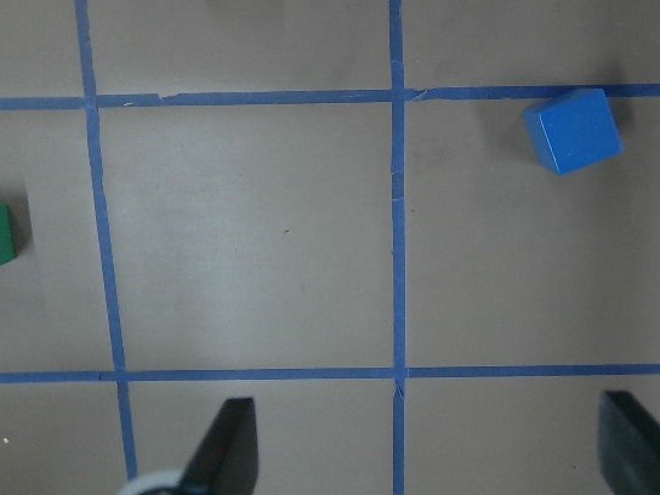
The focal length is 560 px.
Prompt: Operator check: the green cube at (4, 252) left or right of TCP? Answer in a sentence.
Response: Pretty sure it's left.

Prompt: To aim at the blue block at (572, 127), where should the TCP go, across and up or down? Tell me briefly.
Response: About 4.7 in to the right and 3.4 in up.

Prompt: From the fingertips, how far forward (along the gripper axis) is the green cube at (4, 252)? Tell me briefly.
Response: Roughly 11.5 in ahead of the tips.

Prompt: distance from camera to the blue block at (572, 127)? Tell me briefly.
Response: Somewhere near 15.6 in.

